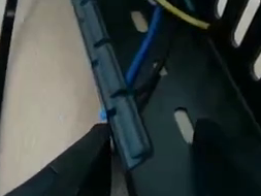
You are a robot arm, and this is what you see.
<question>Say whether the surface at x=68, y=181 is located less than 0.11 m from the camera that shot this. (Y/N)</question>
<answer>Y</answer>
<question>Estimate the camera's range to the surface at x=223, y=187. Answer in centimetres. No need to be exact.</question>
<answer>approximately 9 cm</answer>
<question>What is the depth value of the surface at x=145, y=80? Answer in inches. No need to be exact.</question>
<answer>approximately 5 in</answer>
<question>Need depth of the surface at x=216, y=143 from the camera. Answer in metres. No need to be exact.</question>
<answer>approximately 0.09 m</answer>
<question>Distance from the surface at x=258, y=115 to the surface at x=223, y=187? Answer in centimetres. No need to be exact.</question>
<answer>approximately 4 cm</answer>
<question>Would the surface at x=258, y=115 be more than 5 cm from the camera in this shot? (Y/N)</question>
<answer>Y</answer>
